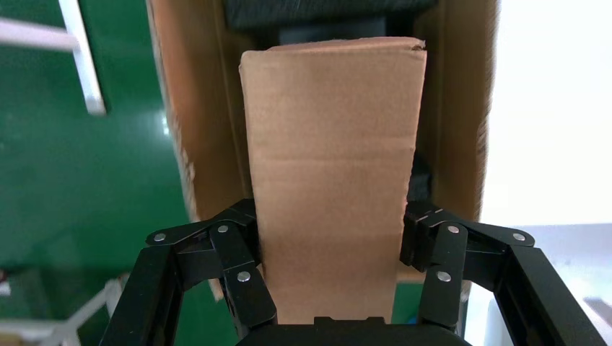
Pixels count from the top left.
lens-to-point (581, 228) distance (cm): 52.9
point (122, 182) distance to camera (cm): 104.8
point (81, 163) observed depth (cm): 103.4
direct distance point (81, 163)–point (573, 254) (cm): 132.4
